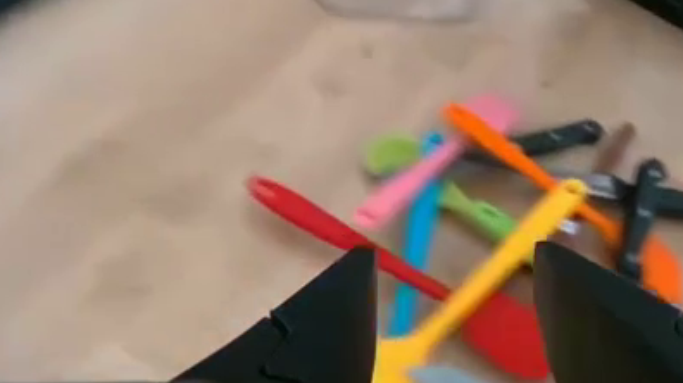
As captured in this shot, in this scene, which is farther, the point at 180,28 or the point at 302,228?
the point at 180,28

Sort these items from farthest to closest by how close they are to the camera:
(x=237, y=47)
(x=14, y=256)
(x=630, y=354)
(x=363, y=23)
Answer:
1. (x=363, y=23)
2. (x=237, y=47)
3. (x=14, y=256)
4. (x=630, y=354)

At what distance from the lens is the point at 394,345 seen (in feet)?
0.99

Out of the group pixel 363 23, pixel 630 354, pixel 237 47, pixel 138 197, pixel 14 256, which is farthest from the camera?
pixel 363 23

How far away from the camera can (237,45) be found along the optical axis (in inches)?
16.43

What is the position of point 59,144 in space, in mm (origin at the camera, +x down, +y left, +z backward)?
(-29, 168, -352)

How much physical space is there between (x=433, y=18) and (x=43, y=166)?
1.029 feet

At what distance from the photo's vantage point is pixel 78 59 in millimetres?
386

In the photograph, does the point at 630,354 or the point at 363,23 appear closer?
the point at 630,354

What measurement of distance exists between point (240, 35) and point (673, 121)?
374mm

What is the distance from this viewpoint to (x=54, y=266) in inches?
12.38

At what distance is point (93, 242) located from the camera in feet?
1.06

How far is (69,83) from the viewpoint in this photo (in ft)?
1.23

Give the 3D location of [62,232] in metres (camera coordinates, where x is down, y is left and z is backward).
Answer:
(0.022, 0.152, -0.324)

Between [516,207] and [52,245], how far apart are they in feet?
0.94

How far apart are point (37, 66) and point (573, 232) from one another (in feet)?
1.20

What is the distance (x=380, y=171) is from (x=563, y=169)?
14.9 cm

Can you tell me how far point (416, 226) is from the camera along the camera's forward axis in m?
0.34

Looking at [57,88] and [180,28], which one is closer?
[57,88]

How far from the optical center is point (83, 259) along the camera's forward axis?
31.9 cm

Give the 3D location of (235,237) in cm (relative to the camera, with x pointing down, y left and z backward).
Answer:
(2.6, 6.1, -34.0)

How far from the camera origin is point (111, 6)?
1.364 ft

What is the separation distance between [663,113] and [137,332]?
44.4 centimetres
